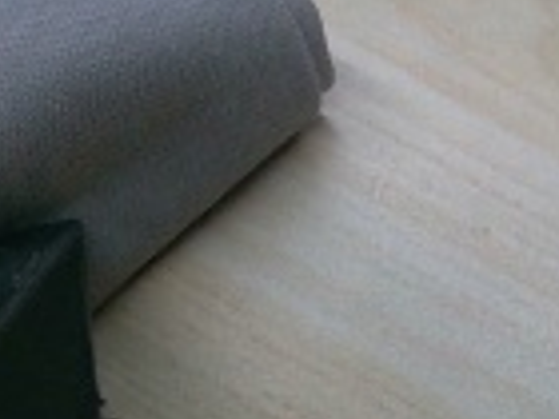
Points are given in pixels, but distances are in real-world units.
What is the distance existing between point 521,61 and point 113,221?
0.067m

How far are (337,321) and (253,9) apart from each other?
1.53 inches

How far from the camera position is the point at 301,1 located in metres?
0.104

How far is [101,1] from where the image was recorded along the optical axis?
9.3cm

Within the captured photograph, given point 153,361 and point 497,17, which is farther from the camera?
point 497,17

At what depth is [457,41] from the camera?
128 mm

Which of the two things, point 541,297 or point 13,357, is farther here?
point 541,297

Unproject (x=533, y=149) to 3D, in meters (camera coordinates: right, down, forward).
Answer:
(0.035, -0.008, 0.118)

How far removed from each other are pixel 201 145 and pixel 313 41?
0.019 m

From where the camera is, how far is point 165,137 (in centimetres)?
9.9

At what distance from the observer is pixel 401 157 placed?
0.118 m

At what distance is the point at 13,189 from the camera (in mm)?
81

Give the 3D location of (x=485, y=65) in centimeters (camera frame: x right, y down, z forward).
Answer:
(3.0, -2.1, 12.5)

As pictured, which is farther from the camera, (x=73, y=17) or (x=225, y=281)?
(x=225, y=281)

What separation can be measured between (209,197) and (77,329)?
1.28 inches

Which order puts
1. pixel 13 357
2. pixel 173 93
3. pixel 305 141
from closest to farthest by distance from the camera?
pixel 13 357 < pixel 173 93 < pixel 305 141

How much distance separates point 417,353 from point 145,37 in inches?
1.91

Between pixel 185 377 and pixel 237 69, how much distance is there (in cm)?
3.7

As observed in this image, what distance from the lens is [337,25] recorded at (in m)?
0.131

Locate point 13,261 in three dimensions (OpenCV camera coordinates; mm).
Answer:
(-22, 4, 76)

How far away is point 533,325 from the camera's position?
0.105 meters

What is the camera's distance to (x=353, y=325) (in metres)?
0.107

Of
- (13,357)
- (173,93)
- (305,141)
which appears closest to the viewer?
(13,357)
